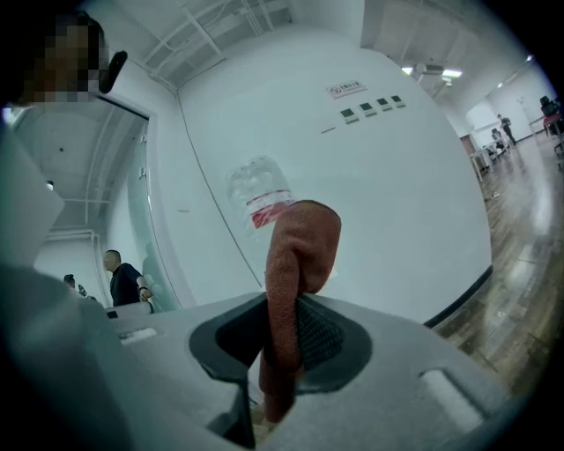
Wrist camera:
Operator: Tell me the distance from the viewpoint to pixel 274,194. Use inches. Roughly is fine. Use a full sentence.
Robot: Pixel 274,194 is at a depth of 17 in.
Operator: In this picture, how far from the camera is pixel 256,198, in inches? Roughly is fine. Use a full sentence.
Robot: The camera sees pixel 256,198 at a depth of 17 in.
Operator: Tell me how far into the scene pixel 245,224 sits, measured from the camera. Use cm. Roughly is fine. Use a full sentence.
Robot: The z-distance from the camera to pixel 245,224 is 46 cm.
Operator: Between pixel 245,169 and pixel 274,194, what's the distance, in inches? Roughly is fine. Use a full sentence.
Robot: A string stretched from pixel 245,169 to pixel 274,194 would measure 5 in.
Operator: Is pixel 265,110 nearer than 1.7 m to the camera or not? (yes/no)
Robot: yes
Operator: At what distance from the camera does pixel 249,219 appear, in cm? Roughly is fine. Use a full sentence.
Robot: Along the camera's viewing axis, pixel 249,219 is 44 cm out.
